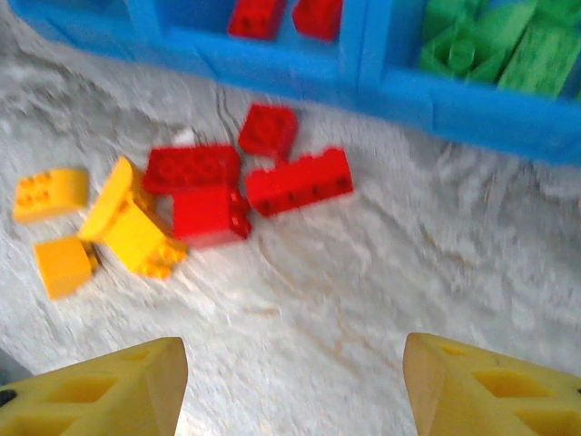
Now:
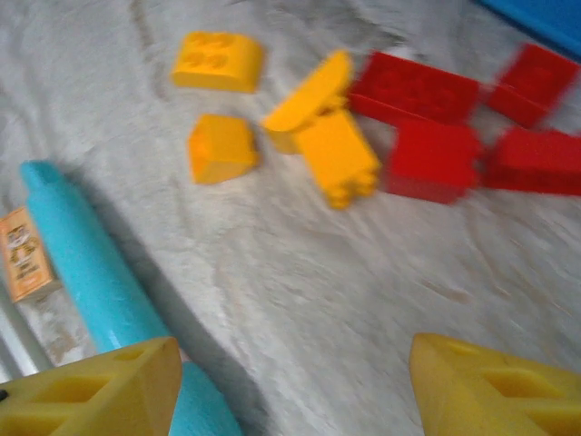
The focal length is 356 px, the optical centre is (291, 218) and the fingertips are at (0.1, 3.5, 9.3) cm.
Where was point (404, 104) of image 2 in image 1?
[185, 178]
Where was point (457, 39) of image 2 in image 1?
[223, 110]
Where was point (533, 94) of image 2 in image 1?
[267, 139]
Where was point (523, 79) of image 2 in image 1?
[256, 131]
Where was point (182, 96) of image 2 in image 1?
[31, 231]
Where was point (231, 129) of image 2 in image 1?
[63, 247]
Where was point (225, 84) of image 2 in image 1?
[56, 211]
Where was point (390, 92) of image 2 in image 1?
[172, 173]
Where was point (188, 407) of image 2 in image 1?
out of view
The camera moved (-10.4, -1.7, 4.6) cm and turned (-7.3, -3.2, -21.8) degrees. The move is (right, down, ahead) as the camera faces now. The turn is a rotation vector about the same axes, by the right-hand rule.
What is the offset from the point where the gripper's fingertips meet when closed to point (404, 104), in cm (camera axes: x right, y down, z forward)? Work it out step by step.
Match in image 1: (185, 178)
Lens distortion: small
Corrected for the turn = (185, 178) rotated by (7.3, 3.2, 21.8) degrees = (234, 99)
Shift in x = 234 - 404 = -170 px
Pixels from centre = 234 - 291 = -57 px
Depth = (focal length * move right - pixels from centre * move ahead) / shift = (356 * (-10.4) - (-57) * 4.6) / (-170) = (-3702.4 - (-262.2)) / (-170) = -3440.2 / (-170) = 20.2 cm
Right of the camera = (x - centre x) * depth / focal length = (404 - 291) * 20.2 / 356 = 6.4 cm
Down from the camera = (y - centre y) * depth / focal length = (104 - 218) * 20.2 / 356 = -6.5 cm
From the fingertips = (right, down, depth) - fingertips = (6.4, -6.5, 20.2) - (0.1, 3.5, 9.3) = (6.3, -10.0, 10.9) cm
Between the fingers? no
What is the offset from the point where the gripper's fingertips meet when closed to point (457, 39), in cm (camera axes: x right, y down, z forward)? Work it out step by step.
Match in image 1: (223, 110)
Lens distortion: small
Corrected for the turn = (223, 110) rotated by (7.3, 3.2, 21.8) degrees = (296, 45)
Shift in x = 296 - 457 = -161 px
Pixels from centre = 296 - 291 = 5 px
Depth = (focal length * move right - pixels from centre * move ahead) / shift = (356 * (-10.4) - 5 * 4.6) / (-161) = (-3702.4 - 23) / (-161) = -3725.4 / (-161) = 23.1 cm
Right of the camera ~ 10.9 cm
Down from the camera ~ -11.8 cm
From the fingertips = (right, down, depth) - fingertips = (10.9, -11.8, 23.1) - (0.1, 3.5, 9.3) = (10.8, -15.3, 13.8) cm
Between the fingers? no
